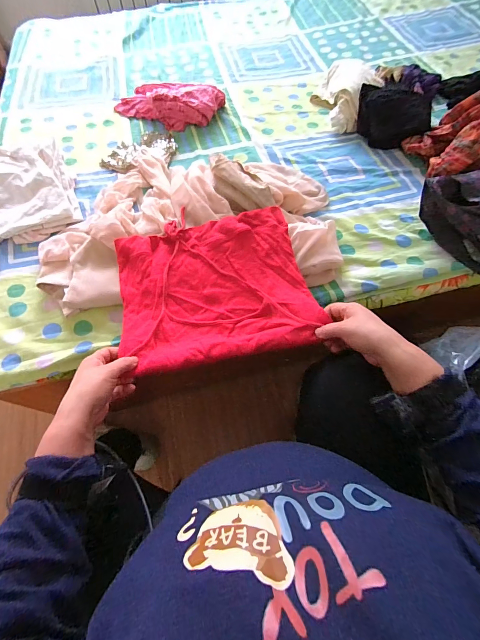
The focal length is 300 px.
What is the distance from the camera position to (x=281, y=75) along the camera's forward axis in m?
0.93

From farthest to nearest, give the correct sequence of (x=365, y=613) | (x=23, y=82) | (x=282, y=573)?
(x=23, y=82), (x=282, y=573), (x=365, y=613)

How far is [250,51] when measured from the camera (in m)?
1.00

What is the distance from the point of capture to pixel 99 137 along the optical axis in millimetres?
796

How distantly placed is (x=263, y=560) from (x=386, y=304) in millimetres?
515

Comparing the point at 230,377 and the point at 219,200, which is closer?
the point at 219,200

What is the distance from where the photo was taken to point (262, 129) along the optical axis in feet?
2.65

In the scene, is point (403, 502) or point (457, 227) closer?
point (403, 502)

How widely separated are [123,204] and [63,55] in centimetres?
87.3

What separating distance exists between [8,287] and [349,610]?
697 mm

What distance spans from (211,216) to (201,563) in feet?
1.80

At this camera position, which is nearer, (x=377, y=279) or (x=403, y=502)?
(x=403, y=502)

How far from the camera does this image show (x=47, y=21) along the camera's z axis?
1.05m

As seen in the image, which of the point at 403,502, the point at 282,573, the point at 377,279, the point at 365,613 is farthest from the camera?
the point at 377,279

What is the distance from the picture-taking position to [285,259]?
584 mm

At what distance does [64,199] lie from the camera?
25.13 inches

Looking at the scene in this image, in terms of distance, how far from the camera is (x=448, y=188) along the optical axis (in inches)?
22.56

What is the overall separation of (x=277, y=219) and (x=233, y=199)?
0.11 metres

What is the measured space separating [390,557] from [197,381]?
2.435 feet

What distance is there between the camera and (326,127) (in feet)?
2.65

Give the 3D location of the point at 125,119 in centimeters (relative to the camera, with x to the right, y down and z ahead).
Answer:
(-33.8, -59.3, 82.6)

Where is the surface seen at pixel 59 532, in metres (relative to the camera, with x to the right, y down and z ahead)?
(-0.188, 0.217, 0.330)

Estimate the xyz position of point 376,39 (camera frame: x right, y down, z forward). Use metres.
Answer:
(0.495, -1.021, 1.030)
